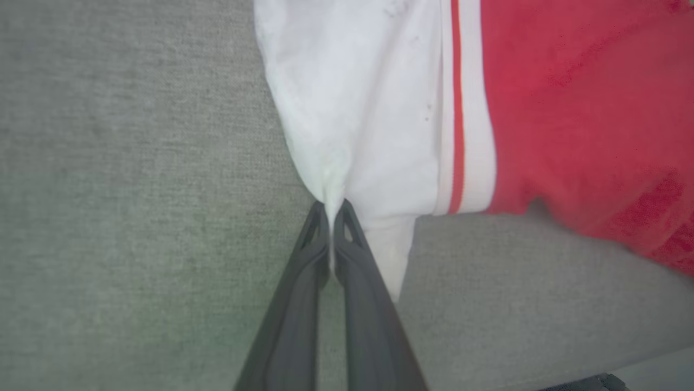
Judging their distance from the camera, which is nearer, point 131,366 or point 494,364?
point 131,366

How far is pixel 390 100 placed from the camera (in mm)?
109

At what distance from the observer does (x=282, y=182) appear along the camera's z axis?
10.4cm

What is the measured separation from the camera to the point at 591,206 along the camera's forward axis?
0.119 meters

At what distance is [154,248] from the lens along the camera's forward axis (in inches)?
3.70

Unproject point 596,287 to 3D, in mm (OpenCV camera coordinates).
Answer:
(129, 52, 128)

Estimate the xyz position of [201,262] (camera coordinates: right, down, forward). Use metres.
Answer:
(-0.053, 0.028, 0.096)

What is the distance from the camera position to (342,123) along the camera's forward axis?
10.0 cm

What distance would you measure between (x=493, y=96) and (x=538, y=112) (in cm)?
2.4

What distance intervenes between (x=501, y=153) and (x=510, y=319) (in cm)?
7.6

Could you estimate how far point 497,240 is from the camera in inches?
4.69

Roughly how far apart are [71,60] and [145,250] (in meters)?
0.078

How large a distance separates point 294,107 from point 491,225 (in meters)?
0.100

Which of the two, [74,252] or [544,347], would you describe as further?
[544,347]

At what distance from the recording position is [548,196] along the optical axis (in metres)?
0.120

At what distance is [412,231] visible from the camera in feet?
0.367

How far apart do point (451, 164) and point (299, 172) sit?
63 millimetres

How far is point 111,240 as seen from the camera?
0.300 feet

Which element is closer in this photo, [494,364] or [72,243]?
[72,243]

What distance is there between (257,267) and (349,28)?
100mm

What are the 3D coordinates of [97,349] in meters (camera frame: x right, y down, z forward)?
(-0.088, 0.058, 0.088)
